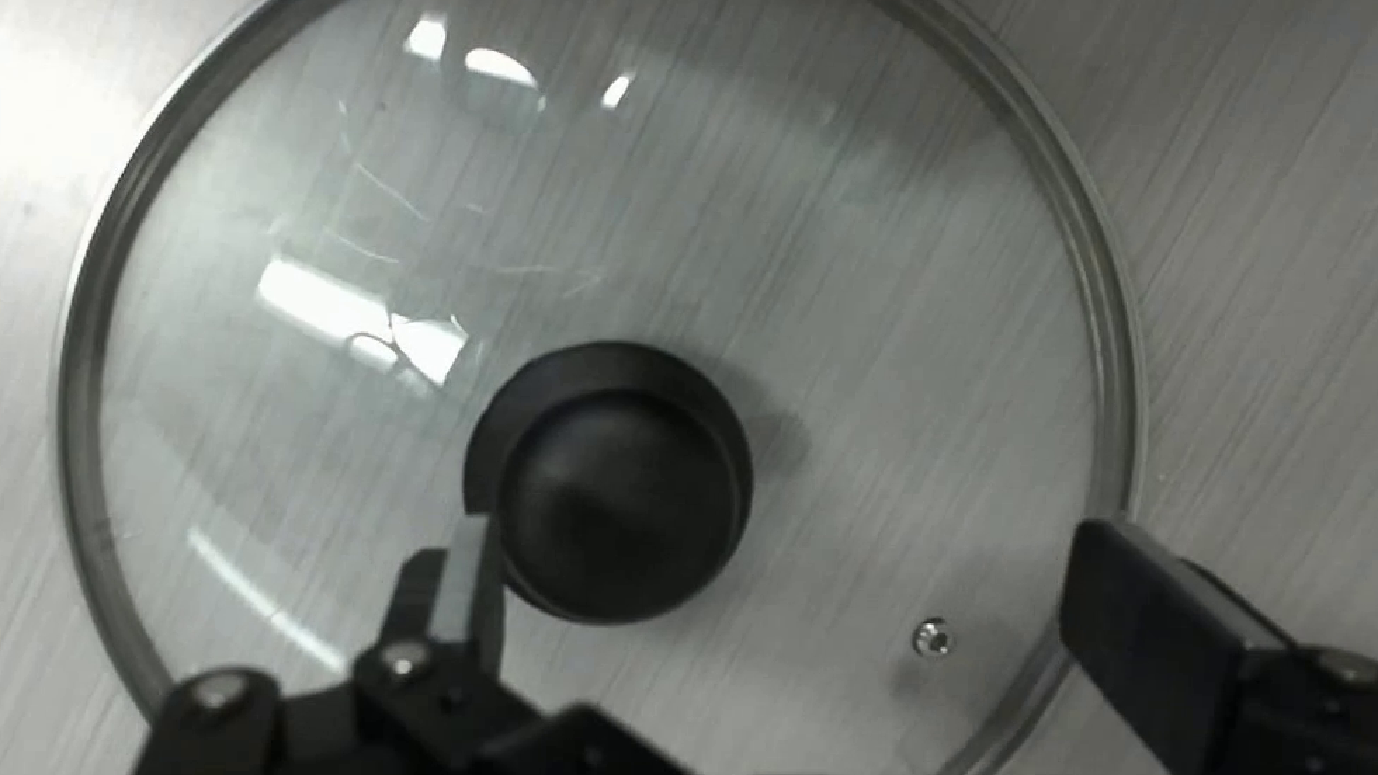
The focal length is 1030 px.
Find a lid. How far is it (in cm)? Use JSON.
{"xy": [670, 146], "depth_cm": 23.1}
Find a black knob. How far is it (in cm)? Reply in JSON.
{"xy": [607, 448], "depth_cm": 20.6}
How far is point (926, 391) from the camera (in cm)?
24.2
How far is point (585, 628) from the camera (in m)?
0.252
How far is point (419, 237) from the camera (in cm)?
23.5
